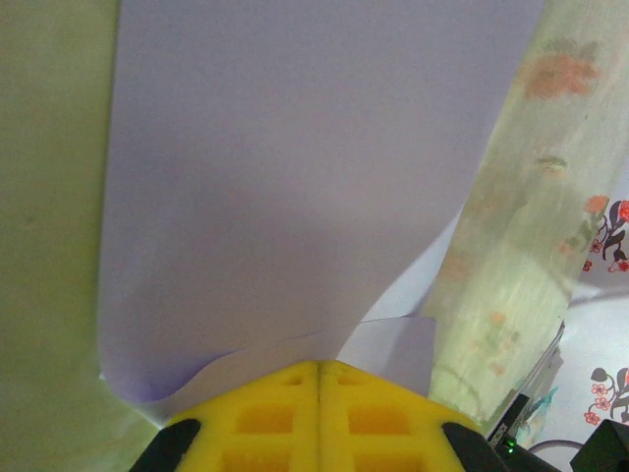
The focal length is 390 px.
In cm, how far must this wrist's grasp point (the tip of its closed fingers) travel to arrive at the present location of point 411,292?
4.1

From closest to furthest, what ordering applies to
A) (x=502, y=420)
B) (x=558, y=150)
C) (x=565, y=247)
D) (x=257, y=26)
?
(x=257, y=26) < (x=558, y=150) < (x=565, y=247) < (x=502, y=420)

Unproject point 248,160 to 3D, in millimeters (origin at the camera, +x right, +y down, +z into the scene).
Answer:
(-10, -12, 60)

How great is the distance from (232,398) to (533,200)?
0.627ft

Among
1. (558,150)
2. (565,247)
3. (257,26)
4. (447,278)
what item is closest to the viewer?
(257,26)

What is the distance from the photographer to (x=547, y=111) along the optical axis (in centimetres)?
17.1

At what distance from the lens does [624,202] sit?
21.14 inches

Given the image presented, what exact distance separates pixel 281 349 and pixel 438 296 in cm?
8.0

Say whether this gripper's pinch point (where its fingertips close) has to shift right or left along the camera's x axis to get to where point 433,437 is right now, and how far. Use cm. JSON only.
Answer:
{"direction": "right", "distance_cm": 1.7}

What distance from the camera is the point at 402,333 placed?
0.125 metres

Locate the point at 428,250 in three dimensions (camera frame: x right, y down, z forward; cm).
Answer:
(3.6, 0.5, 12.2)

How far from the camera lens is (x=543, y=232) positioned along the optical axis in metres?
0.249

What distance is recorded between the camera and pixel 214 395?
7.2 cm

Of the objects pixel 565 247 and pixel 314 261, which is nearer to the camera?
pixel 314 261

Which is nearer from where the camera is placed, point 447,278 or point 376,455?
point 376,455

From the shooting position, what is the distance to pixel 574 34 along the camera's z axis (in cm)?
16.4

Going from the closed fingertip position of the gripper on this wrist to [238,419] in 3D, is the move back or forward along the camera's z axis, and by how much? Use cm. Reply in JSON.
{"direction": "back", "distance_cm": 2.8}

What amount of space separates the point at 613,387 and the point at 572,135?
0.545 metres

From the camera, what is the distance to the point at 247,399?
0.234ft

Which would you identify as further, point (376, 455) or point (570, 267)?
point (570, 267)

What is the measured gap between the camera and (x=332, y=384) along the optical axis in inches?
3.03

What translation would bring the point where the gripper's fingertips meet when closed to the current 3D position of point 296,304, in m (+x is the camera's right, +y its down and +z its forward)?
(-0.005, -0.015, -0.015)

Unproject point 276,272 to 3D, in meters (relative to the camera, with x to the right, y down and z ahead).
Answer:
(-0.007, 0.007, 0.073)

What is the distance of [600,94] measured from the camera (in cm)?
24.4

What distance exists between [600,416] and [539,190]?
1.928 ft

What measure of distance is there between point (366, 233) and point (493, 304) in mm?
152

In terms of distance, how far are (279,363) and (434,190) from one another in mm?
65
